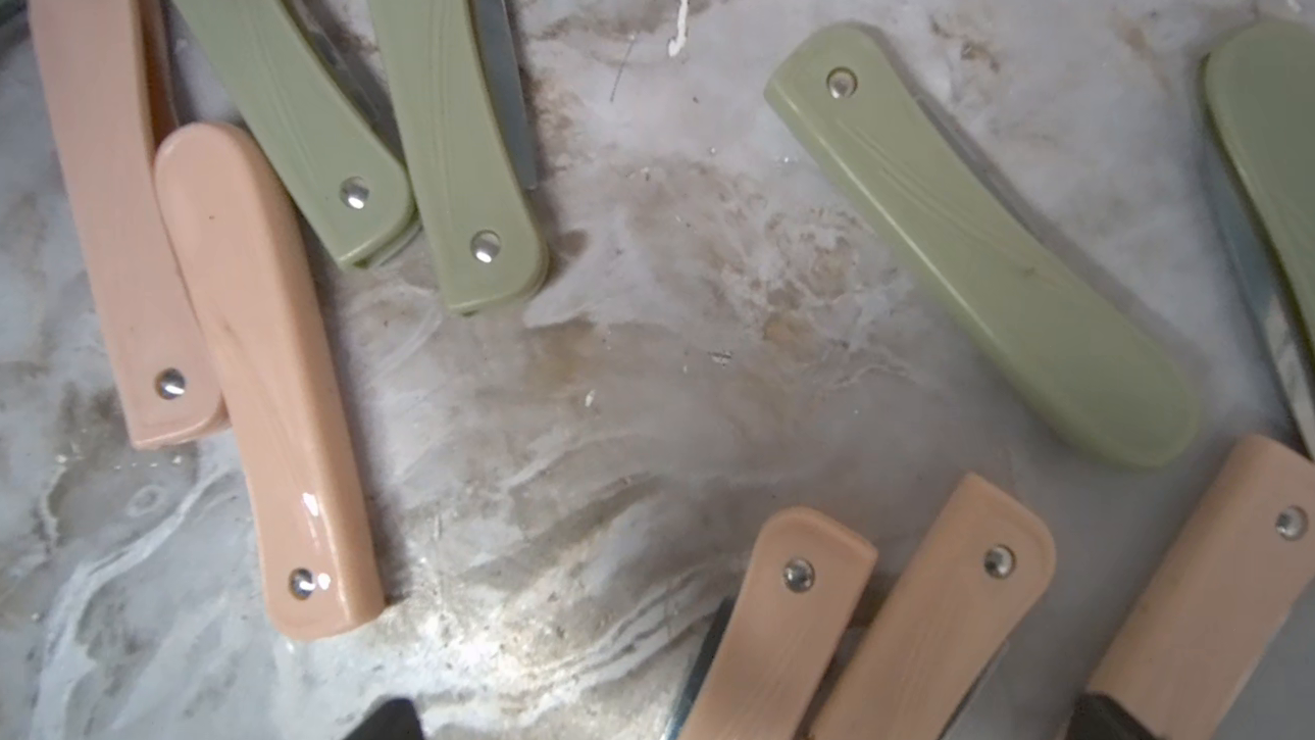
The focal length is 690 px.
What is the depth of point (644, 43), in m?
0.143
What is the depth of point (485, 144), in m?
0.136
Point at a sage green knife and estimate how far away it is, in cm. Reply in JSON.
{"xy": [1080, 361], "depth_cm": 12.5}
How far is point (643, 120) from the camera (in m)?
0.142
